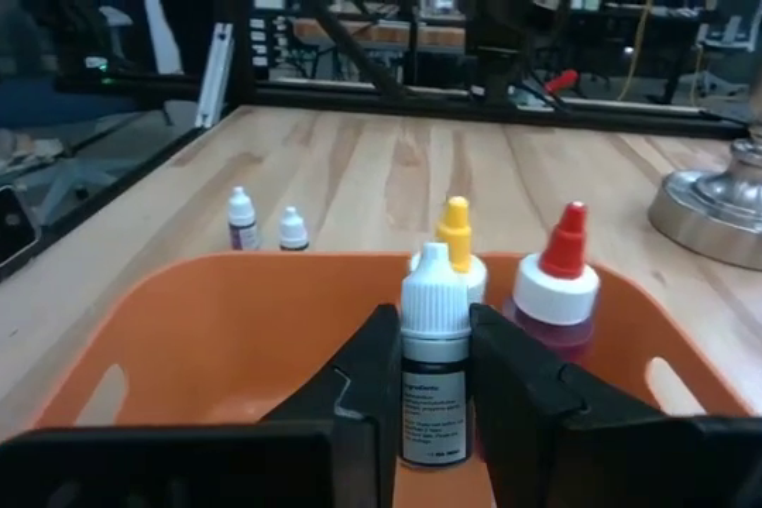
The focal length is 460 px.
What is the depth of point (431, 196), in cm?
43.3
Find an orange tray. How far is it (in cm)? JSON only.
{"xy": [205, 339], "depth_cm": 19.8}
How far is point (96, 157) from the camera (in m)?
2.36
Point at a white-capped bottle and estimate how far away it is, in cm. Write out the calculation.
Pixel: (436, 416)
Opposite edges: (436, 243), (436, 466)
Span in the image = 466 - 243 = 223 px
Real span ~ 4.7 cm
Depth = focal length * real span / span in the image = 460 * 4.7 / 223 = 9.7 cm
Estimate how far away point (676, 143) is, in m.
0.63
